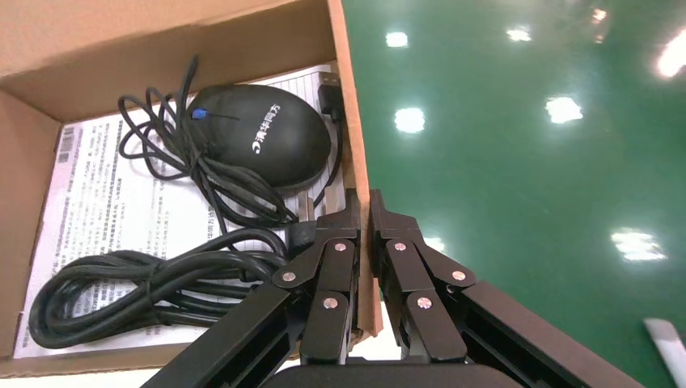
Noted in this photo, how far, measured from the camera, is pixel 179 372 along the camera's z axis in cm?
7.1

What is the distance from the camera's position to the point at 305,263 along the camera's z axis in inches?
4.20
